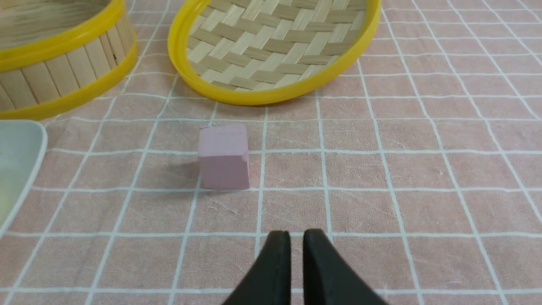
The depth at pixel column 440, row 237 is 252 millimetres.
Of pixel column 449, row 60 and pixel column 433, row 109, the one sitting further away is pixel column 449, row 60.
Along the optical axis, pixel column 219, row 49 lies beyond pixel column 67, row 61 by 76 millimetres.
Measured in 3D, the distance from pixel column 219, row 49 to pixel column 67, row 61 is 147 millimetres.
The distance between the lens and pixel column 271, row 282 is 84 millimetres.
